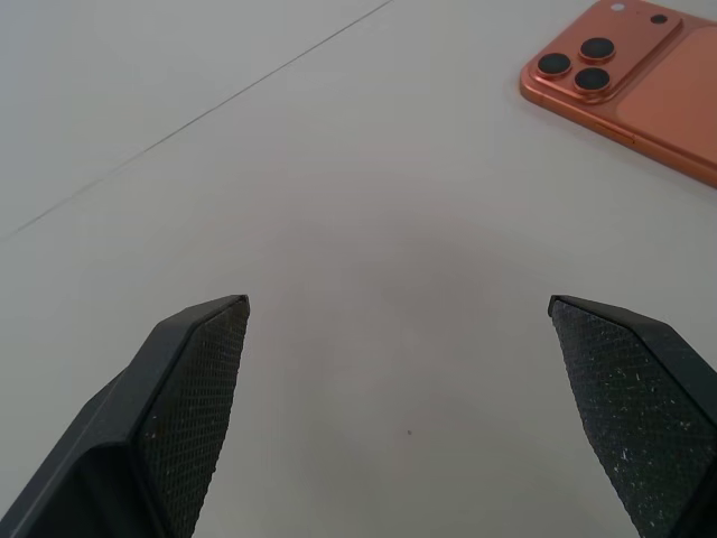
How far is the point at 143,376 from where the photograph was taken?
0.207 ft

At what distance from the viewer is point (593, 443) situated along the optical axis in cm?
8.3

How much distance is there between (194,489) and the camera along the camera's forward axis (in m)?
0.07

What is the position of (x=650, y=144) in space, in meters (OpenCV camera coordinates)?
(0.116, -0.050, 0.173)

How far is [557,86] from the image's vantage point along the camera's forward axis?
19.2cm

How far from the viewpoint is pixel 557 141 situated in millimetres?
194

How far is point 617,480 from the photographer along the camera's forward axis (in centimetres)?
7.4

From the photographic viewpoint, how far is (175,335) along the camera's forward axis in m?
0.07

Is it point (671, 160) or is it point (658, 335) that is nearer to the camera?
point (658, 335)

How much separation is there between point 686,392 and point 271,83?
246 millimetres

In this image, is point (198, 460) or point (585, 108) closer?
point (198, 460)

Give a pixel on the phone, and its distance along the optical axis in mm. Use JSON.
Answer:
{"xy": [639, 70], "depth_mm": 190}

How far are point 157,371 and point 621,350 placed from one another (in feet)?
0.25

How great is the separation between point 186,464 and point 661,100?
0.22m

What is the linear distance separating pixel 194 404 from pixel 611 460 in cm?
7.1

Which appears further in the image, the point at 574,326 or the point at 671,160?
the point at 671,160

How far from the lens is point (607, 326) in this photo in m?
0.08

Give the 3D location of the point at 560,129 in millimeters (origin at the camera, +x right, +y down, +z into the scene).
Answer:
(92, -64, 197)
